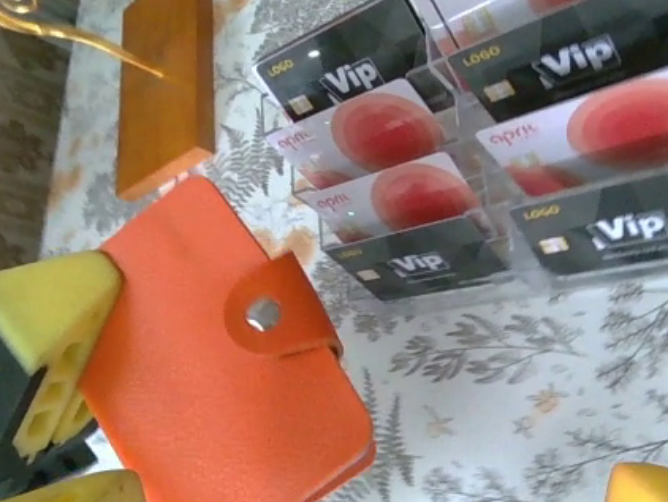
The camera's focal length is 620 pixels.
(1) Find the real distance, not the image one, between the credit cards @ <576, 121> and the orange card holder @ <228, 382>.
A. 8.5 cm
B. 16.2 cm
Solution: B
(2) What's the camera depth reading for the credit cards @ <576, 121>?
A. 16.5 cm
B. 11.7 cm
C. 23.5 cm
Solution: C
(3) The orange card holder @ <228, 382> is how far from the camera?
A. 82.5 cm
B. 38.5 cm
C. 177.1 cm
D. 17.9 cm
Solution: D
